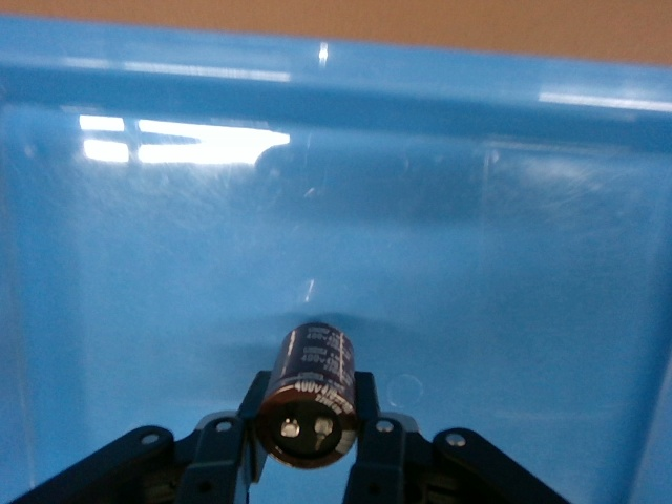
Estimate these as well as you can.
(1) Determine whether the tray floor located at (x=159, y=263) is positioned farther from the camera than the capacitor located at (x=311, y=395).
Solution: yes
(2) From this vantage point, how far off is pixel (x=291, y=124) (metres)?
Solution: approximately 0.154 metres
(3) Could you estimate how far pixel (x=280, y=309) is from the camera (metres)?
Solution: approximately 0.171 metres
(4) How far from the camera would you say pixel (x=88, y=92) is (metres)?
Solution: approximately 0.145 metres
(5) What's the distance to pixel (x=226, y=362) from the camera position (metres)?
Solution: approximately 0.177 metres
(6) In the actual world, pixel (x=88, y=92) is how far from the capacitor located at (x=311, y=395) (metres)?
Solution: approximately 0.132 metres
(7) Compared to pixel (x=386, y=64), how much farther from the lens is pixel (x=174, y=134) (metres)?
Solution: approximately 0.022 metres
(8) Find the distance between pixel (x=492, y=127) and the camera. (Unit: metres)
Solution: approximately 0.151 metres
